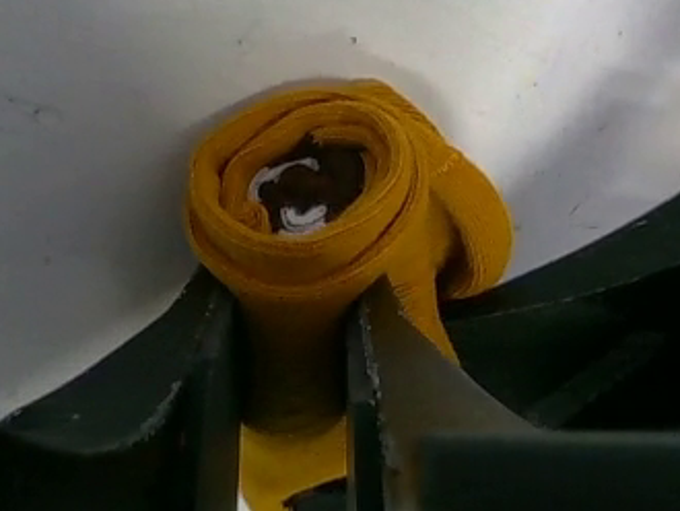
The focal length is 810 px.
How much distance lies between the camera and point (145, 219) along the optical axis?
0.141 metres

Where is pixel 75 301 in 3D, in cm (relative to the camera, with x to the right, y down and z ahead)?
(-4.6, 0.8, 14.2)

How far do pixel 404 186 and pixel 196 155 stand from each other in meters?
0.035

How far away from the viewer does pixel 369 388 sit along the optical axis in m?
0.088

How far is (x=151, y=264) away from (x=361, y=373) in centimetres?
6.8

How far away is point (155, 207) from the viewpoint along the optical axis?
14.1 centimetres

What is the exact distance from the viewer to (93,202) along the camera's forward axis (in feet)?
0.434

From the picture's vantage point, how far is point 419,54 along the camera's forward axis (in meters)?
0.161

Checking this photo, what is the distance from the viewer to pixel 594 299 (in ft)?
0.570

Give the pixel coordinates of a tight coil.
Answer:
(328, 200)

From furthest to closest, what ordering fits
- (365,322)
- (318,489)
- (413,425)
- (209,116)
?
(318,489) → (209,116) → (365,322) → (413,425)

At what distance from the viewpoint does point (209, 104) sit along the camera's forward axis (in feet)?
0.442

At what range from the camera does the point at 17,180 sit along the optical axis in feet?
0.395

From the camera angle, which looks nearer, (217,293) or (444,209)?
(217,293)

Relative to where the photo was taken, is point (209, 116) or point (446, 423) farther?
point (209, 116)

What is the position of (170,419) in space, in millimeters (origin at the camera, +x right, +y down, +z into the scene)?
(-15, 15, 75)

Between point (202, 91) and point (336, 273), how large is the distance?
1.50 inches

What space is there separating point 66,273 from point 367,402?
2.90 inches
